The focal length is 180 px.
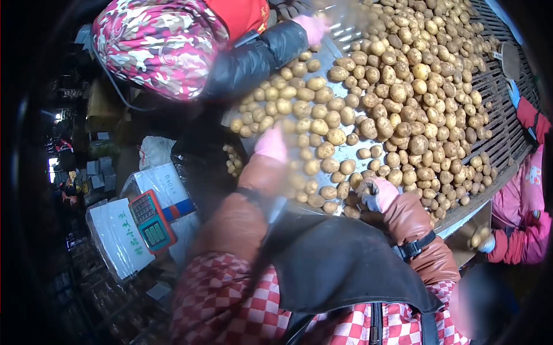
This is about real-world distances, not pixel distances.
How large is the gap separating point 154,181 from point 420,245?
1.069 meters

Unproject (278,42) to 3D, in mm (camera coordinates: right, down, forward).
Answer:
(-18, -289, 317)

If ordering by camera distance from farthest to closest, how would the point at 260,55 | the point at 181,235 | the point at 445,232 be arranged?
1. the point at 181,235
2. the point at 445,232
3. the point at 260,55

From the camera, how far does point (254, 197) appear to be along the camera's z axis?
379mm

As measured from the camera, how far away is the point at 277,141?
1.465 ft

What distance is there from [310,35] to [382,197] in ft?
1.426

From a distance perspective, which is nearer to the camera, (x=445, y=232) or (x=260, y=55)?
(x=260, y=55)

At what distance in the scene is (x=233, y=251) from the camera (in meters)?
0.281

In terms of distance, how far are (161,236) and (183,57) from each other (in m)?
0.672

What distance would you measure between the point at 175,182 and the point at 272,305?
3.072 ft

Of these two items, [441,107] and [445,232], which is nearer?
[441,107]

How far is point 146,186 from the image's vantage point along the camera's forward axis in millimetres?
675

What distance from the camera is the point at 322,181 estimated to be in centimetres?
51.6

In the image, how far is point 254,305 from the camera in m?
0.139

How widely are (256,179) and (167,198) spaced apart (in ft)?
2.192

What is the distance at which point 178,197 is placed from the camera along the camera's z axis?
2.587 ft

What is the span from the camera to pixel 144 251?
68.9cm

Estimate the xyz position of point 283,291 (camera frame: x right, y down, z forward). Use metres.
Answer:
(-0.004, 0.137, 0.169)

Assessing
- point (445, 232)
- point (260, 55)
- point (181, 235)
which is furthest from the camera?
point (181, 235)

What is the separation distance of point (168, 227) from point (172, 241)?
0.065m

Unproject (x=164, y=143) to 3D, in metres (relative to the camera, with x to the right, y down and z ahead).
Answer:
(-0.888, -0.212, 1.046)

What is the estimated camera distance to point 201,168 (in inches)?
31.91
